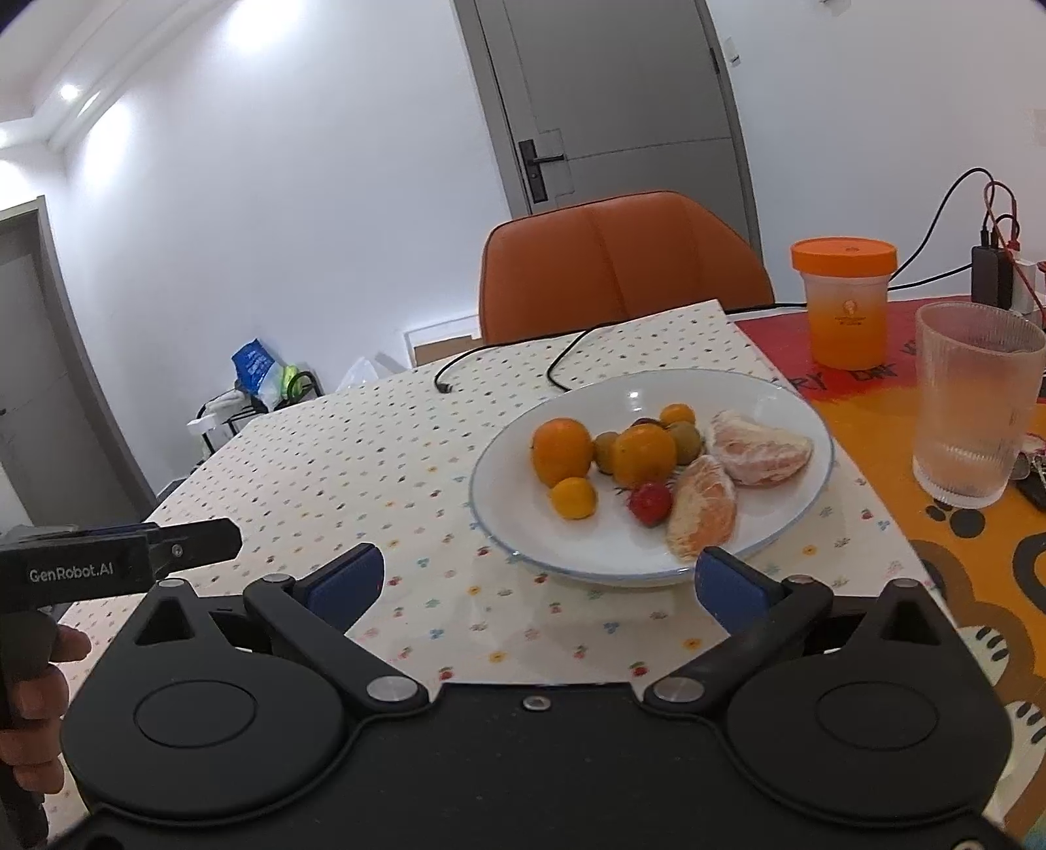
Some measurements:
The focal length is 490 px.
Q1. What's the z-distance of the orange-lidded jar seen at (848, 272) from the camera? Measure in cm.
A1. 32.8 centimeters

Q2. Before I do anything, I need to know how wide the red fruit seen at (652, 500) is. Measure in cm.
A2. 2.4 centimeters

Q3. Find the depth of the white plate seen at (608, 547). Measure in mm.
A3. 258 millimeters

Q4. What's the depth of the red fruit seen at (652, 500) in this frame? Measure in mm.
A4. 257 millimeters

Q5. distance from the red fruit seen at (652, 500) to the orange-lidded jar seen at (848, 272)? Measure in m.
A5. 0.267 meters

